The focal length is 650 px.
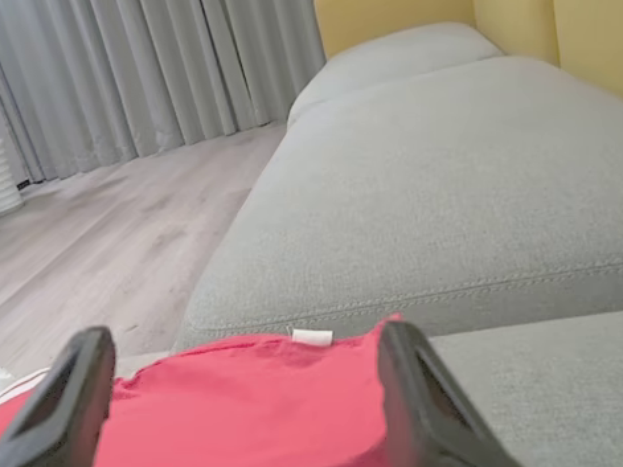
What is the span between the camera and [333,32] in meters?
2.898

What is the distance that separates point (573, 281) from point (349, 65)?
1693 mm

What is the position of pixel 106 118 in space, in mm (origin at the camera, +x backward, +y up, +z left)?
(-3792, 675, 1202)

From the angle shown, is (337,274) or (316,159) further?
(316,159)

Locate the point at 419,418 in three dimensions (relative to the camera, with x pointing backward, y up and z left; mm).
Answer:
(-87, -25, -14)

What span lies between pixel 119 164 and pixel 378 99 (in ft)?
9.237

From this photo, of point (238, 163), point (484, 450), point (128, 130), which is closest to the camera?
point (484, 450)

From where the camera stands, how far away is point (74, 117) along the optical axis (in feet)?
12.487

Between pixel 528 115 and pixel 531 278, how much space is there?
1.317 ft

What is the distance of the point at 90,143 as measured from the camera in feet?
12.618

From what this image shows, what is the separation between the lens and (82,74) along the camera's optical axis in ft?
12.215

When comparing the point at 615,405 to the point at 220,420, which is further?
the point at 220,420

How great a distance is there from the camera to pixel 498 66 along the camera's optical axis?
1.333 meters

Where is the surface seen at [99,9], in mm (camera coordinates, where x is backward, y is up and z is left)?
(-3605, 1231, 1168)

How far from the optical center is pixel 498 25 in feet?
6.684

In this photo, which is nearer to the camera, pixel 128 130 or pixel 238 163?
pixel 238 163

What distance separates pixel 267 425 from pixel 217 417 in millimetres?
36

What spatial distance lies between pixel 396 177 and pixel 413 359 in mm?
652

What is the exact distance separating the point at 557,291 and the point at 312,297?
0.637 ft

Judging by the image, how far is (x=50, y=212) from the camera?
3.003 meters

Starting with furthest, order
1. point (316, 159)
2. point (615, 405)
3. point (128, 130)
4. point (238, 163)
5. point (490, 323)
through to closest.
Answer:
point (128, 130)
point (238, 163)
point (316, 159)
point (490, 323)
point (615, 405)

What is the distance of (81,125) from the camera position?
12.531 ft

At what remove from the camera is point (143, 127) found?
3803mm
